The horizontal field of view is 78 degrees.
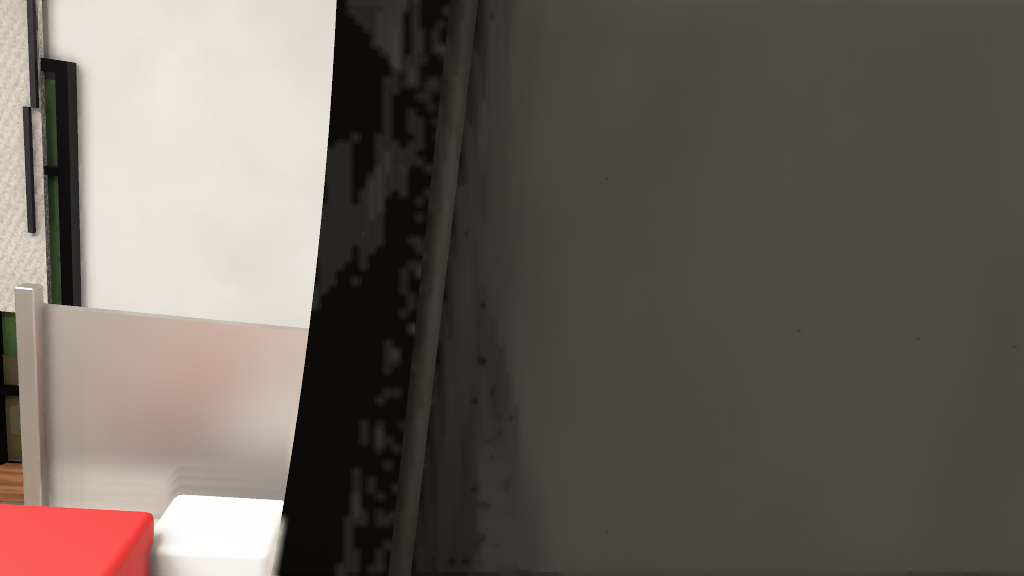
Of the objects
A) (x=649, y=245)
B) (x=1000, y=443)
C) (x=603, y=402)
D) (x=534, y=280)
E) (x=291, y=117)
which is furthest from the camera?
(x=291, y=117)

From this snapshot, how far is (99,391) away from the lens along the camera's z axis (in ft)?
2.943

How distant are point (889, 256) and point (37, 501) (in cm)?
113.7

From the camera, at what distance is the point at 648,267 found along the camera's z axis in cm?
22.0

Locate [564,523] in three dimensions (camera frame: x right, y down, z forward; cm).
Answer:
(2.4, 10.8, 29.2)

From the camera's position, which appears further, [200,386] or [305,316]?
[305,316]

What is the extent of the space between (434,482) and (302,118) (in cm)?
114.0

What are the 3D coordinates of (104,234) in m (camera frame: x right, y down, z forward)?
(-1.220, -0.160, 1.903)

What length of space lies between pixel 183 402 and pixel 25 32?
142.8cm

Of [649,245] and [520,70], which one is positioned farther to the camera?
[520,70]

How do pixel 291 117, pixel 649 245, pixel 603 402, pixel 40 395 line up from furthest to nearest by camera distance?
1. pixel 291 117
2. pixel 40 395
3. pixel 603 402
4. pixel 649 245

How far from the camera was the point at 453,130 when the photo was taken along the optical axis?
1940mm

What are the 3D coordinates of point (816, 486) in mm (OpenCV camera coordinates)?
(57, 37, 119)

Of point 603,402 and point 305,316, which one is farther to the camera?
point 305,316

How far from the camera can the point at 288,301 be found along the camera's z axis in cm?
201.5

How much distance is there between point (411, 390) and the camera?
2.136 m

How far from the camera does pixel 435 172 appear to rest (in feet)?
6.449

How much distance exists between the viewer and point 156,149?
1.860 m

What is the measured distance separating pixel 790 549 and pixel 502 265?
508 millimetres

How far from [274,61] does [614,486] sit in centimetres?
190.5

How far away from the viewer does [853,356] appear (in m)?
0.113

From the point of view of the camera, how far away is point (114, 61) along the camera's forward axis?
1790 millimetres

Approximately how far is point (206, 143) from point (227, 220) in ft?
0.758
